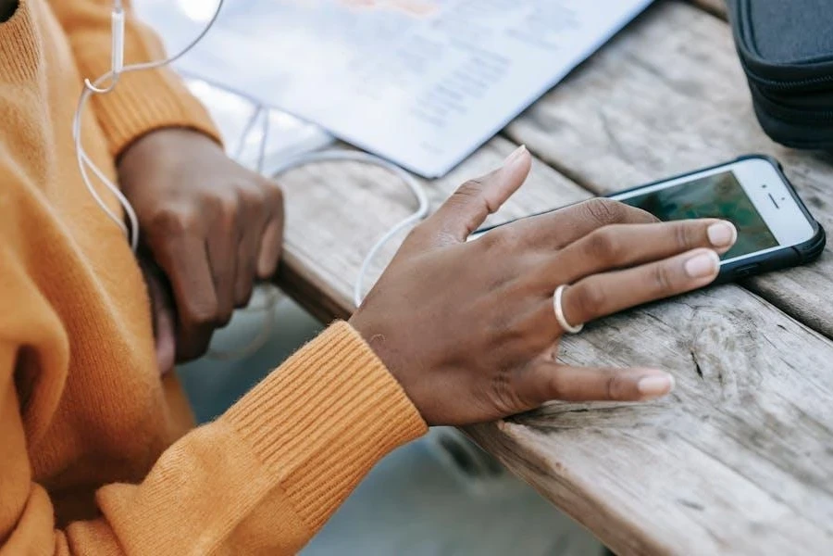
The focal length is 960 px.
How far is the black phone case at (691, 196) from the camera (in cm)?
60.9
